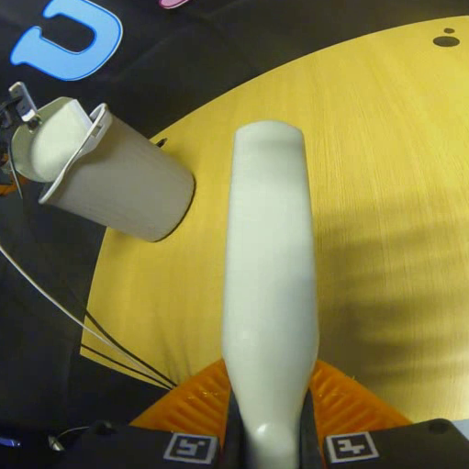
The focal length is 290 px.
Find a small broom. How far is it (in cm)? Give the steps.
Location: (267, 273)
Endpoints: (221, 343), (318, 343)
Size in pixels = 318 - 221 = 97 px
Physical size ≈ 3.6 cm
Depth = focal length · physical size / size in pixels = 290 · 3.6 / 97 = 10.8 cm
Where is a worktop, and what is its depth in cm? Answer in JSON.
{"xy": [405, 208], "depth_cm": 29.8}
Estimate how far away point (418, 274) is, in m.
0.266
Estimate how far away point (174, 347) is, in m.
0.433
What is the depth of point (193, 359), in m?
0.398
